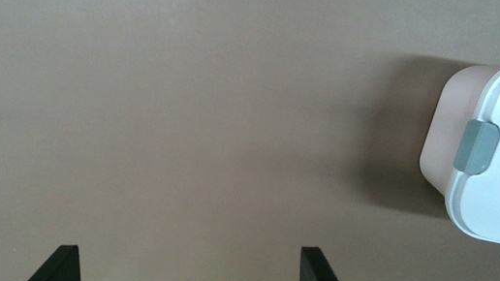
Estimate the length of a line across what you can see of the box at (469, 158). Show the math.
True size ≈ 21.7 cm
Edge pixels: (469, 67), (469, 234)
Size in the image = 234 - 67 = 167 px
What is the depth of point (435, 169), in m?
0.501
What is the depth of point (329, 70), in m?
0.551
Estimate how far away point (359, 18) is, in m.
0.534
